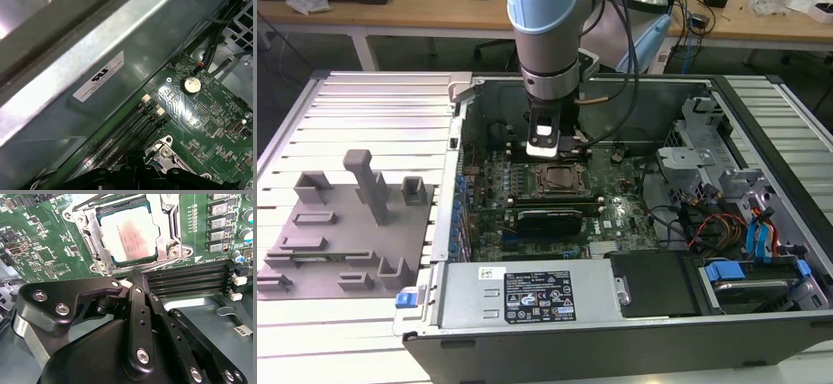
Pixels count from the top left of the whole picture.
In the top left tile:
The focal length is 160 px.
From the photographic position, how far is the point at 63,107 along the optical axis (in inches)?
2.77

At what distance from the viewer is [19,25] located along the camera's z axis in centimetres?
3.6

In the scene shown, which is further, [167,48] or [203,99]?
[203,99]

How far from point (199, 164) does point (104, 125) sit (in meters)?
0.12

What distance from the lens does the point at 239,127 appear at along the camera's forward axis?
168 millimetres

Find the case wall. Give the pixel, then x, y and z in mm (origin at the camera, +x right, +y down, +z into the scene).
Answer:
(79, 98), at (-23, 1, 76)

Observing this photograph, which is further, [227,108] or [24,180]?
[227,108]

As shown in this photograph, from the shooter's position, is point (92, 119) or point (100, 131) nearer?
point (92, 119)

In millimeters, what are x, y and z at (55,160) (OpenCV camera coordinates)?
(-70, 62, 153)

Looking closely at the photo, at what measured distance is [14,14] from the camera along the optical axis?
18.6cm

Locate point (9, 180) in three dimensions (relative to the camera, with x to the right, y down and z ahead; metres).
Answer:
(-0.075, 0.053, 0.098)

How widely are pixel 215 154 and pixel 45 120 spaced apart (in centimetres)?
18.1

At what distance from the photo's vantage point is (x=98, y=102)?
106 mm

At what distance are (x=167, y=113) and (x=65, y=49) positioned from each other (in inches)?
5.77

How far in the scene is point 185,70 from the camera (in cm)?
19.7

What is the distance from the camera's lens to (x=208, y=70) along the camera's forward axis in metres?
0.21

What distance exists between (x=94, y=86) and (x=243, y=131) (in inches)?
7.35

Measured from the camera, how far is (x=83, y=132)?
0.469 feet
